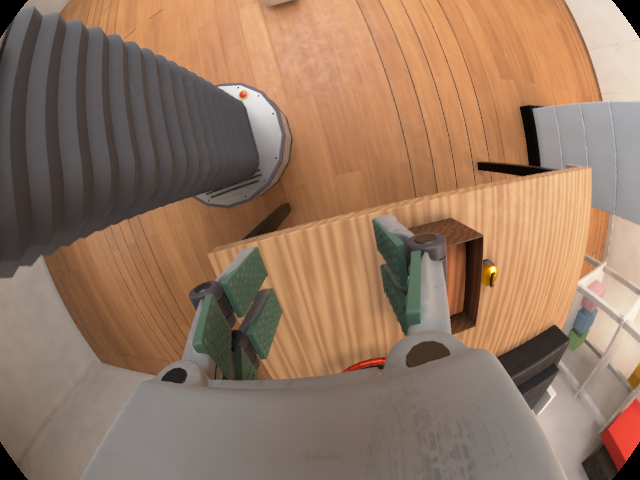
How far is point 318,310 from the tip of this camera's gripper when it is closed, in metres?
0.445

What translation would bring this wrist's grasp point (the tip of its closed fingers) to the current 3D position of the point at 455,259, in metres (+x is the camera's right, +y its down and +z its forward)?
(0.266, 0.015, 0.268)

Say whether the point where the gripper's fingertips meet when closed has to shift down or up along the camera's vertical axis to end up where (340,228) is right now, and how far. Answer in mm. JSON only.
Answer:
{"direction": "up", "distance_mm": 47}

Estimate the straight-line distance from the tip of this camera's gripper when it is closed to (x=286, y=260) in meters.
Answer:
0.386

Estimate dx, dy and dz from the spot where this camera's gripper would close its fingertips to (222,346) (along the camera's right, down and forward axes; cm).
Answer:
(-3.6, 1.4, -5.8)

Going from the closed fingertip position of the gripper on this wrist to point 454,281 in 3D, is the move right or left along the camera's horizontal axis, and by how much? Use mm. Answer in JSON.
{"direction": "right", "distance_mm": 277}

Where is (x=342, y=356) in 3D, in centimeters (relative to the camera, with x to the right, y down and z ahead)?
(6.5, 33.7, 59.9)

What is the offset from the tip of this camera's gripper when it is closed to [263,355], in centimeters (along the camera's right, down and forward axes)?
(-3.2, 3.8, -1.9)

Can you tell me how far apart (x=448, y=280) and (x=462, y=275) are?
35 millimetres

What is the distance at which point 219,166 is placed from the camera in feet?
1.894

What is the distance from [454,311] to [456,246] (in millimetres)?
162

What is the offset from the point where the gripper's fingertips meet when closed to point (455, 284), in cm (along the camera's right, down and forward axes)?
(28.2, 7.0, 28.6)

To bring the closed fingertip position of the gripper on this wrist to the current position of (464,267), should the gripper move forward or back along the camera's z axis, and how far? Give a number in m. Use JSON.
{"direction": "forward", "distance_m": 0.273}

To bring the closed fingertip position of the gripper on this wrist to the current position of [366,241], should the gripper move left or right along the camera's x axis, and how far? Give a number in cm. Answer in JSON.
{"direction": "right", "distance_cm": 9.8}

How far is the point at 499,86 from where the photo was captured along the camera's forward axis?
2.958 ft

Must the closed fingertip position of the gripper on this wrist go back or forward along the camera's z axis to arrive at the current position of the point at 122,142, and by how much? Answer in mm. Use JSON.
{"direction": "forward", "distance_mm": 102}

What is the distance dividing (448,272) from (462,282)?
5.0cm

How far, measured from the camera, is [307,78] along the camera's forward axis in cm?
99.8

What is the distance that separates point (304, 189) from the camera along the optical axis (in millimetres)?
1200

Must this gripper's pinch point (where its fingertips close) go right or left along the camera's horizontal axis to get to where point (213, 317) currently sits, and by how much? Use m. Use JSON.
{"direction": "left", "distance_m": 0.040}
